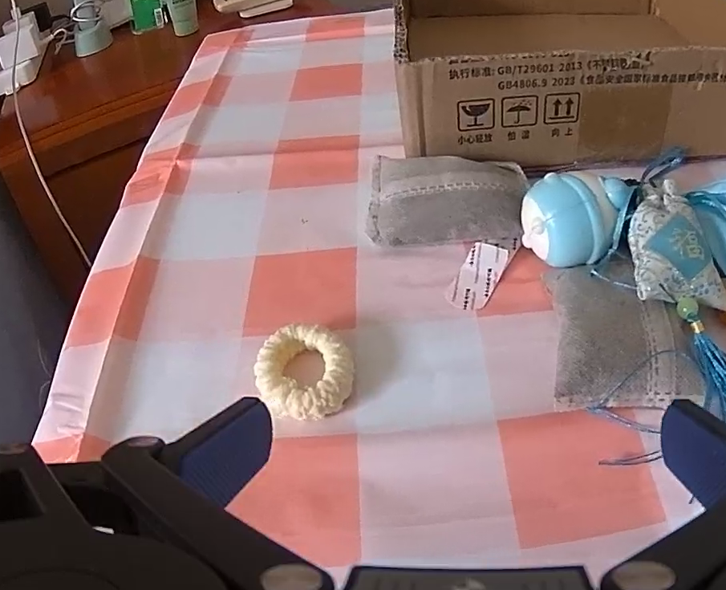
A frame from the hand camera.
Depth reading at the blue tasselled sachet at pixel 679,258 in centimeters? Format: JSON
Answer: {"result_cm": 23.1}
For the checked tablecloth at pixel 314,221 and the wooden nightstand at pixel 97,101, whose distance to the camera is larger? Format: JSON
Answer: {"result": "wooden nightstand"}
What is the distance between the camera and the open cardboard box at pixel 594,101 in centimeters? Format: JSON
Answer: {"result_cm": 30.0}
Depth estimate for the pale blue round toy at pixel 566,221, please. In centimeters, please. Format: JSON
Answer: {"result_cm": 25.7}
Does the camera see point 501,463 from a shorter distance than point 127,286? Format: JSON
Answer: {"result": true}
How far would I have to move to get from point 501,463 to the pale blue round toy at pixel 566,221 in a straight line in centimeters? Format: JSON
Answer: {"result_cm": 11.2}
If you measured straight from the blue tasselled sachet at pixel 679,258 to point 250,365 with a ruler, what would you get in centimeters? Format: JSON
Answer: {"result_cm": 19.6}
